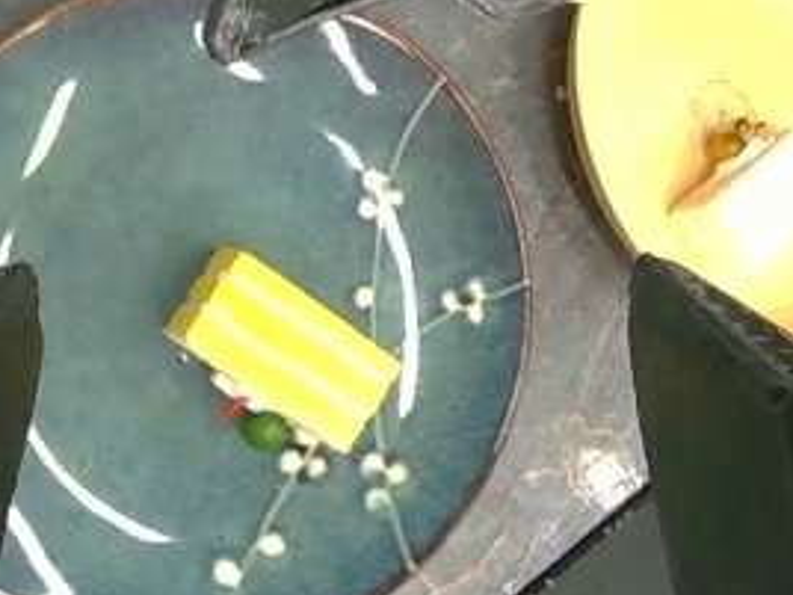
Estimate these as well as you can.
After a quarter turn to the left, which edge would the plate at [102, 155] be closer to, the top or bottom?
bottom

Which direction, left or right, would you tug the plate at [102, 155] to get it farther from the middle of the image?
left

